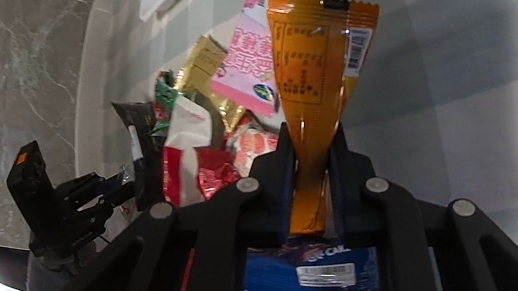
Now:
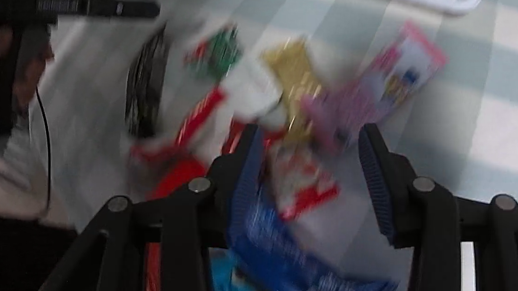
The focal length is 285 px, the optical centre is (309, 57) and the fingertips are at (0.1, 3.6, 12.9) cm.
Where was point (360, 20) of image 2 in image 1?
out of view
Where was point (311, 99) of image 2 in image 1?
[219, 80]
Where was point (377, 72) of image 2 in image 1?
[252, 6]
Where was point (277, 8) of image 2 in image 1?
[186, 26]
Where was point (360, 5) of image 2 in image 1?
out of view
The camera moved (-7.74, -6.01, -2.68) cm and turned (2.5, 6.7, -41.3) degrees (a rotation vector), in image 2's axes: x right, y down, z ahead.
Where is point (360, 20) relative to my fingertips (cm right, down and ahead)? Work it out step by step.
In image 1: out of view, so can't triangulate
Depth by eye ~ 26.6 cm
Right of the camera = (x - centre x) * depth / focal length = (360 - 309) * 26.6 / 285 = 4.8 cm
Down from the camera = (y - centre y) * depth / focal length = (20 - 57) * 26.6 / 285 = -3.5 cm
Offset = (right, down, depth) - fingertips = (4.8, -3.5, 26.6) - (0.1, 3.6, 12.9) = (4.7, -7.1, 13.7) cm
If I closed now, would that point be between the fingertips? no
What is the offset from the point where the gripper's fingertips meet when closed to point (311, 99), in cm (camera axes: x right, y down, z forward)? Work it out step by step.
In image 1: (219, 80)
Lens distortion: small
With the camera's turn undone = (219, 80) rotated by (-2.5, -6.7, 41.3) degrees = (187, 13)
Shift in x = 187 - 311 = -124 px
Pixels from centre = 187 - 309 = -122 px
Depth = (focal length * move right - pixels from centre * move ahead) / shift = (285 * (-7.74) - (-122) * (-2.68)) / (-124) = (-2205.9 - 326.96) / (-124) = -2532.86 / (-124) = 20.4 cm
Right of the camera = (x - centre x) * depth / focal length = (311 - 309) * 20.4 / 285 = 0.1 cm
Down from the camera = (y - centre y) * depth / focal length = (99 - 57) * 20.4 / 285 = 3.0 cm
Offset = (right, down, depth) - fingertips = (0.1, 3.0, 20.4) - (0.1, 3.6, 12.9) = (0.0, -0.6, 7.5) cm
If I closed now, would that point be between the fingertips? no
